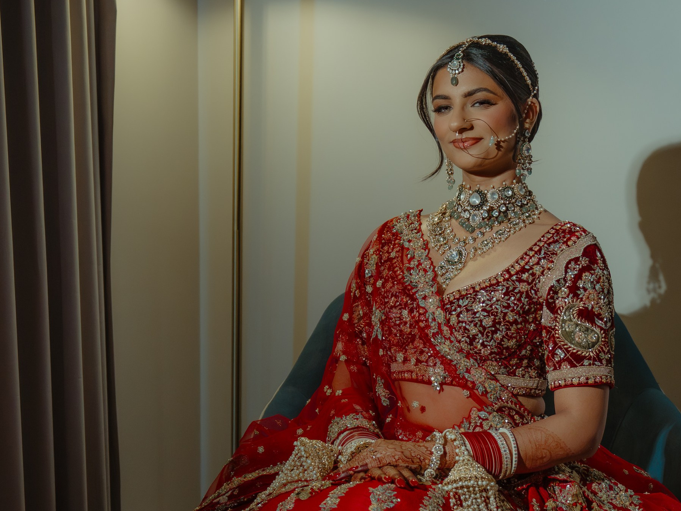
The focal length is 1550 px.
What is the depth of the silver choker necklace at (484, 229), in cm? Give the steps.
Edge pixels: (435, 270), (536, 198)
True span ≈ 20.2 cm
Span in the image = √((536 − 435)² + (270 − 198)²) = 124 px
Depth = focal length × true span / span in the image = 1550 × 20.2 / 124 = 252.5 cm
